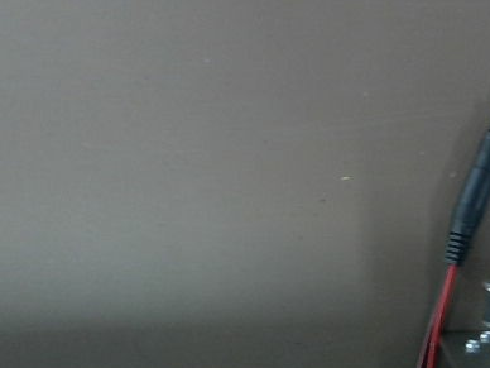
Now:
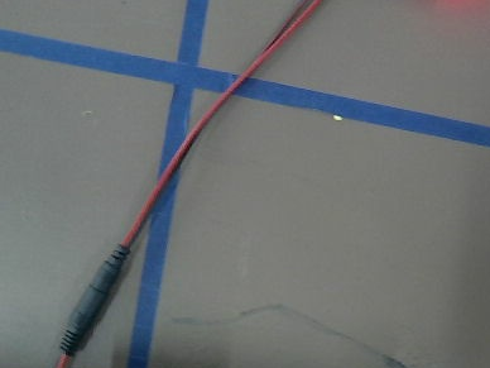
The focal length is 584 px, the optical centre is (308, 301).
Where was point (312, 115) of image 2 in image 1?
out of view
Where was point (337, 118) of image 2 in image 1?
out of view
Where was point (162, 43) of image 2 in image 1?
out of view
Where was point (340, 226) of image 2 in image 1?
out of view
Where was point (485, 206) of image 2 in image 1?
out of view
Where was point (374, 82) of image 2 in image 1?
out of view
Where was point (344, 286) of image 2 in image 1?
out of view
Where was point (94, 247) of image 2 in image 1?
[462, 118]
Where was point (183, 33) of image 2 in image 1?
out of view
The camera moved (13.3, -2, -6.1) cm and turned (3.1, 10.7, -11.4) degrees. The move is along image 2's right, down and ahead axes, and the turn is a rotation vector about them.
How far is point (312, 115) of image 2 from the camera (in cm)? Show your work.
In image 1: out of view, so can't triangulate
Depth ≈ 29.1 cm
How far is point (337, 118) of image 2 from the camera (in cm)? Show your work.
In image 1: out of view, so can't triangulate
Depth ≈ 29.3 cm
